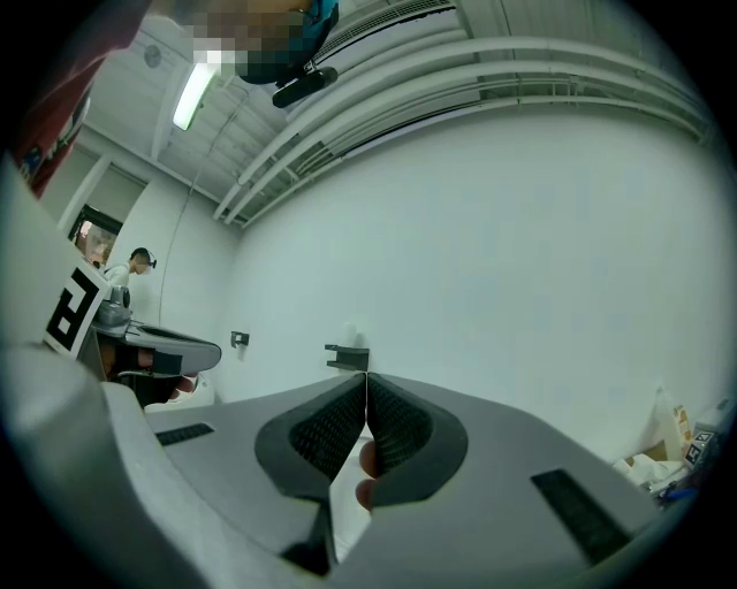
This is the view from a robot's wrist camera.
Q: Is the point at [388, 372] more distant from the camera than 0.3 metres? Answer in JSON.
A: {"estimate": true}
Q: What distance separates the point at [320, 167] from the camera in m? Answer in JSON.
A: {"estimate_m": 1.279}
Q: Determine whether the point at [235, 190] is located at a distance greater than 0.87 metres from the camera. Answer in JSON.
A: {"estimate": true}
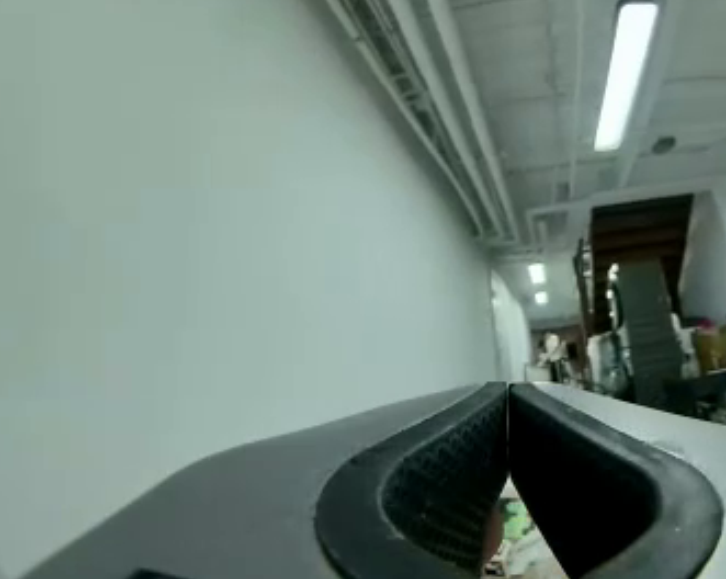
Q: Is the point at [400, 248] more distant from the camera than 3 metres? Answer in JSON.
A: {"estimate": false}
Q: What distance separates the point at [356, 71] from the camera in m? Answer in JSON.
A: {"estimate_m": 1.437}
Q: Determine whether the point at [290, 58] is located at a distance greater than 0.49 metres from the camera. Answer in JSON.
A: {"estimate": true}
